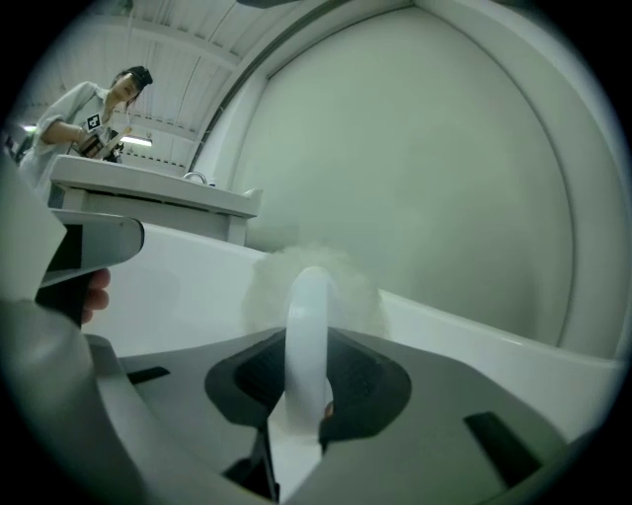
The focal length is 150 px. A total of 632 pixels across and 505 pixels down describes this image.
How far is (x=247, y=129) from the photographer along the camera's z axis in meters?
0.98
